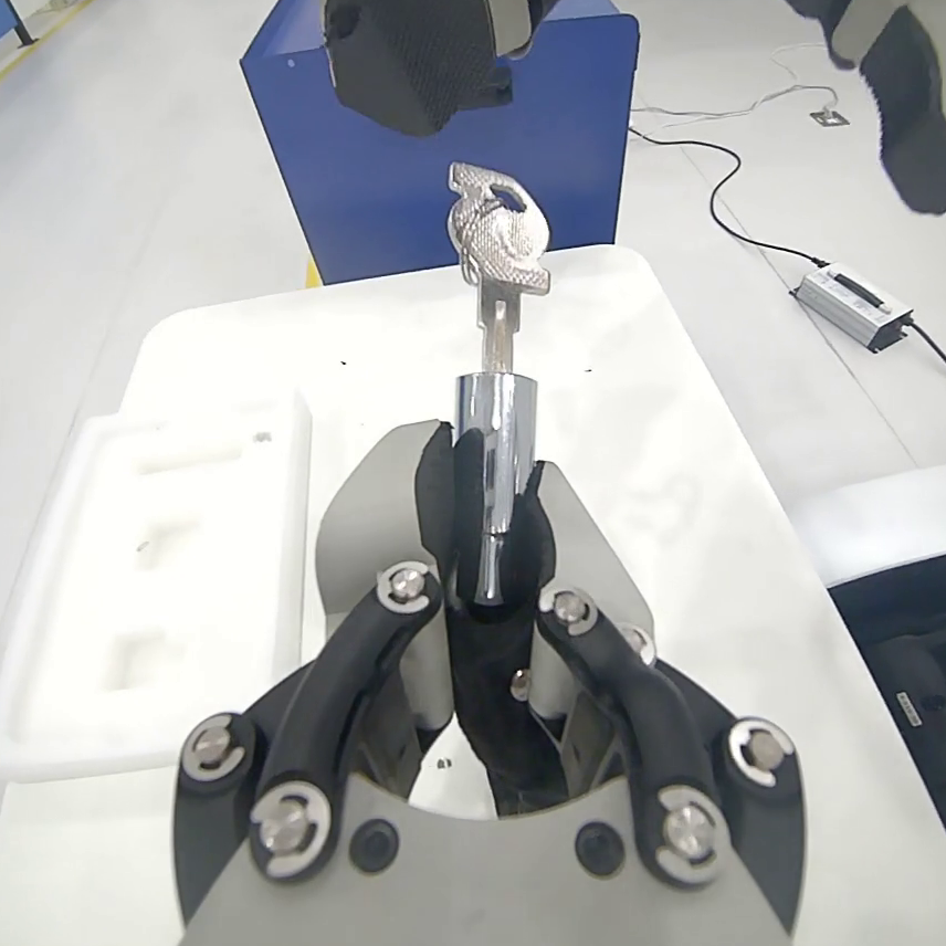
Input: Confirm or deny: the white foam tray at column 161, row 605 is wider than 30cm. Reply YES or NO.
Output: NO
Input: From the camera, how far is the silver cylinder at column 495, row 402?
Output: That's 11.7cm.
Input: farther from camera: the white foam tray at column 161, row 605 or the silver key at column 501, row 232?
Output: My answer is the white foam tray.
